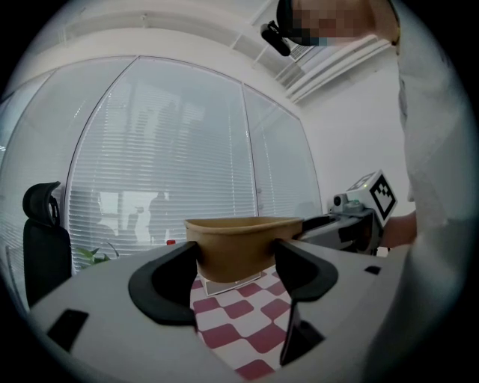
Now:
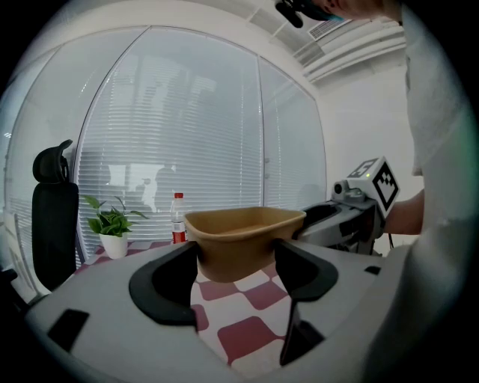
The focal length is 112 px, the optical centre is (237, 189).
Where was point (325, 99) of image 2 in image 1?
[309, 118]
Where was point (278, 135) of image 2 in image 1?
[267, 162]
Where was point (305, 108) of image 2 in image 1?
[291, 129]
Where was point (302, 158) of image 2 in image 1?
[294, 181]
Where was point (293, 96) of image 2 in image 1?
[279, 120]
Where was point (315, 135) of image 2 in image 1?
[303, 154]
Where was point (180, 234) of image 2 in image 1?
hidden
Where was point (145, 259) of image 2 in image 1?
on the gripper
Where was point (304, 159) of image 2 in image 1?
[296, 181]
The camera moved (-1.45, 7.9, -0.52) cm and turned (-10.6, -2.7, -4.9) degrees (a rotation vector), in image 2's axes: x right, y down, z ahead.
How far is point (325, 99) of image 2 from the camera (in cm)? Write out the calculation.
Same point in image 1: (309, 118)
Lens distortion: too large to triangulate
Estimated depth ≈ 122.6 cm
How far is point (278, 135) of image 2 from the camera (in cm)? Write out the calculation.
Same point in image 1: (267, 162)
Lens distortion: too large to triangulate
Estimated depth ≈ 81.9 cm
